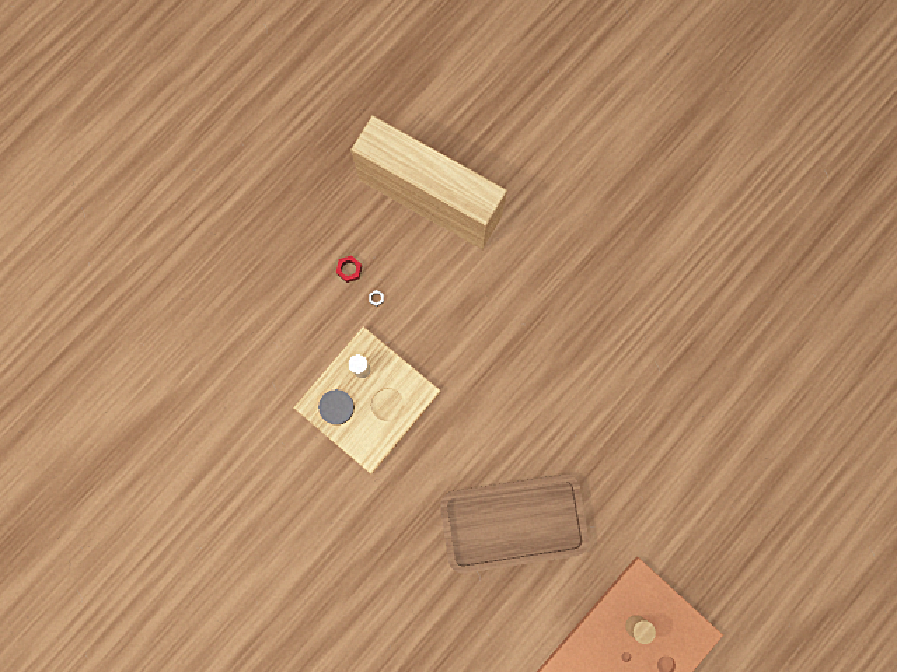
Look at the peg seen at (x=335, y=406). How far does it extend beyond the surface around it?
0.7 centimeters
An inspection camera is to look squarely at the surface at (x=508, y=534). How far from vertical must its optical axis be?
0°
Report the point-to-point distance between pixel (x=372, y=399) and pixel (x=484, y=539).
12.0 centimeters
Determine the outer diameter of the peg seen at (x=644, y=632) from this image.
1.4 centimeters
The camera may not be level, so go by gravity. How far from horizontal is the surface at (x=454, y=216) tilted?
89°
